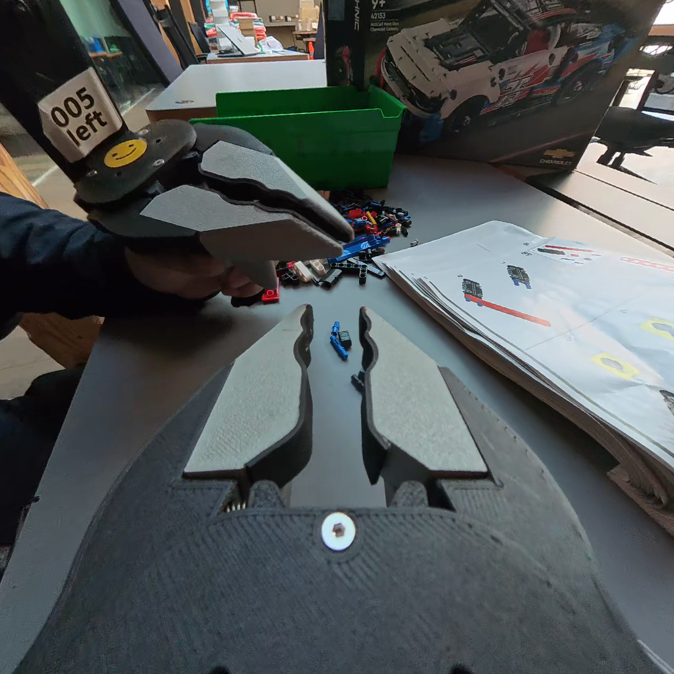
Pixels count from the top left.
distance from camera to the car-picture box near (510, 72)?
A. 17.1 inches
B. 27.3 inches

A

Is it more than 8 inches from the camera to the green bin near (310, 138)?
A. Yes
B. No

A

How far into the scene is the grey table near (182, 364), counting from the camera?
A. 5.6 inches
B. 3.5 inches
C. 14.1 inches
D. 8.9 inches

D

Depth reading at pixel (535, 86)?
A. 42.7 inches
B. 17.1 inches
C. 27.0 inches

B

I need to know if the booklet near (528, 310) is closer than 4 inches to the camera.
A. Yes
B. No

B

